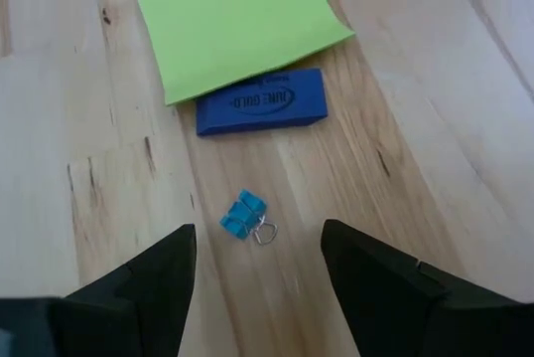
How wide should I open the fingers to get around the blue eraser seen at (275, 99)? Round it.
0.02 m or so.
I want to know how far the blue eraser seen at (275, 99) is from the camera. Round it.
Close to 0.11 m.
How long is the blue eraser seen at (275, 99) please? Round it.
Estimated 0.04 m.
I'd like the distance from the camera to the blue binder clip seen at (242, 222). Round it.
0.10 m from the camera.
